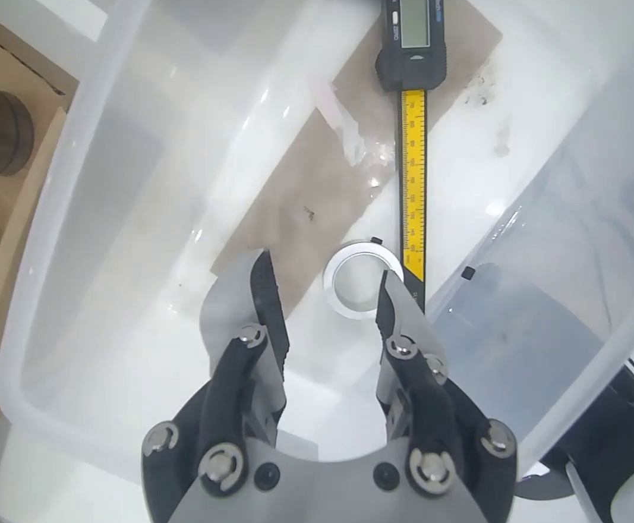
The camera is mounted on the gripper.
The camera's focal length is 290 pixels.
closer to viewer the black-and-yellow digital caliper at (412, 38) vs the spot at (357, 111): The black-and-yellow digital caliper at (412, 38)
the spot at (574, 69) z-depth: 16 centimeters
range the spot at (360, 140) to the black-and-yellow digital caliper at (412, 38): 5 centimeters
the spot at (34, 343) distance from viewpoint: 10 centimeters
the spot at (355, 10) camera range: 15 centimeters
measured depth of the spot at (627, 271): 10 centimeters
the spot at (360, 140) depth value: 17 centimeters
